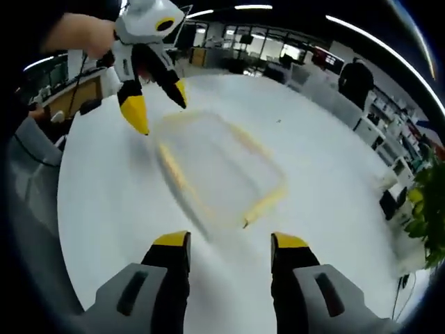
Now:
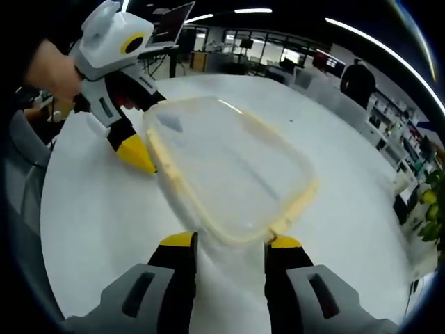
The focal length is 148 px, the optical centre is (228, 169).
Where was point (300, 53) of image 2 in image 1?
[301, 49]
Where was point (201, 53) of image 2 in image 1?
[200, 49]
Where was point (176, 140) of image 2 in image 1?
[177, 142]
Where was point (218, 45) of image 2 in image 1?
[218, 41]
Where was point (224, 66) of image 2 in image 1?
[224, 61]
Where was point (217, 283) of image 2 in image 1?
[206, 251]
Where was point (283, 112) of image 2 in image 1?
[274, 113]
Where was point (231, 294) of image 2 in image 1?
[216, 261]
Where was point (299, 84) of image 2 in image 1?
[296, 80]
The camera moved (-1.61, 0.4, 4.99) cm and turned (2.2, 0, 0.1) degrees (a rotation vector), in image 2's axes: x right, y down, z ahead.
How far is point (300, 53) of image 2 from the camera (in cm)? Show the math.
Match in image 1: (301, 49)
Lens distortion: too large to triangulate
Depth by eye: about 336.9 cm
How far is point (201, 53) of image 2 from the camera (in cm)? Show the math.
Match in image 1: (200, 49)
Lens distortion: too large to triangulate
Depth by eye: about 367.9 cm
